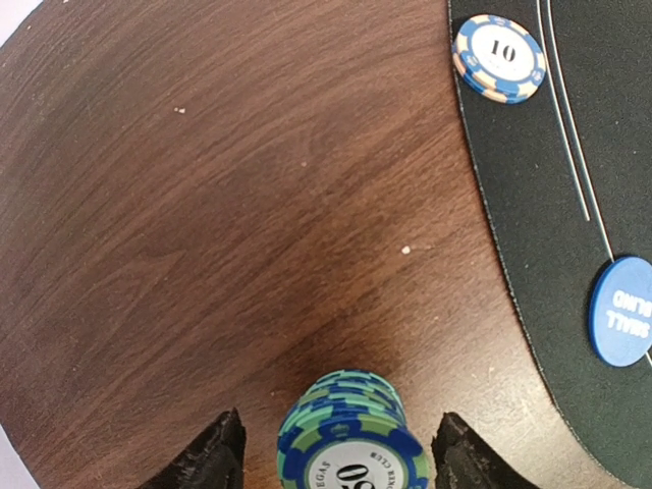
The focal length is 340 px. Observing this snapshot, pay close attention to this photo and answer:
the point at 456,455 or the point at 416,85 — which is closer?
the point at 456,455

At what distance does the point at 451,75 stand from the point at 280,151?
0.252 ft

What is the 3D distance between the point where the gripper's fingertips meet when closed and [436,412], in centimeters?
4.8

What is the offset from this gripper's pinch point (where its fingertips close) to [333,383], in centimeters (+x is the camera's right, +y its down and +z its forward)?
(-0.2, -1.3, 0.9)

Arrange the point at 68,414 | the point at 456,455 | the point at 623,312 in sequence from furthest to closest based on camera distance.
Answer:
1. the point at 68,414
2. the point at 623,312
3. the point at 456,455

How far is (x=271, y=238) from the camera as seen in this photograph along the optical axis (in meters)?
0.13

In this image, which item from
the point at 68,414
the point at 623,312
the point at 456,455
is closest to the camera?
the point at 456,455

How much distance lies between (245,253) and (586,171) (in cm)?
14.5

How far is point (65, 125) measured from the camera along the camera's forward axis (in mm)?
134

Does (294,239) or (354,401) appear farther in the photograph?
(294,239)

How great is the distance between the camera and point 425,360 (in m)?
0.12

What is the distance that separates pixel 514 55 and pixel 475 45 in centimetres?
1.8

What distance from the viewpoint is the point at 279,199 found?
126 millimetres

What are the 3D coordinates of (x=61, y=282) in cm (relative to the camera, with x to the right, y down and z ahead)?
(-13.5, 1.4, 13.2)

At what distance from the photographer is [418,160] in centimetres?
12.3

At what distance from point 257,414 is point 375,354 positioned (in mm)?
53

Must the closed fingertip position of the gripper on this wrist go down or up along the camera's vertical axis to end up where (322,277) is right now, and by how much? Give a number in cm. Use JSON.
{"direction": "up", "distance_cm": 4.5}

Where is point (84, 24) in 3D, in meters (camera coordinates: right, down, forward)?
(-0.151, -0.138, 0.135)

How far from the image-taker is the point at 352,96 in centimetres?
12.5

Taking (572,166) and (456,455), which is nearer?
(456,455)

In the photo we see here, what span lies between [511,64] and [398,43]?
0.157 feet

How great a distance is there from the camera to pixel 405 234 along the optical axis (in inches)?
4.83

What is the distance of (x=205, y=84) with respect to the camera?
0.422ft

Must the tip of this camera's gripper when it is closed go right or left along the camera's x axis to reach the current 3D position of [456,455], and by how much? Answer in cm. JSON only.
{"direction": "right", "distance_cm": 2.9}

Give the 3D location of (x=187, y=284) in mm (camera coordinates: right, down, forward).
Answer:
(-58, 12, 127)

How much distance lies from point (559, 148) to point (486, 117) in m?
0.04

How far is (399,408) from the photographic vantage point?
0.11 meters
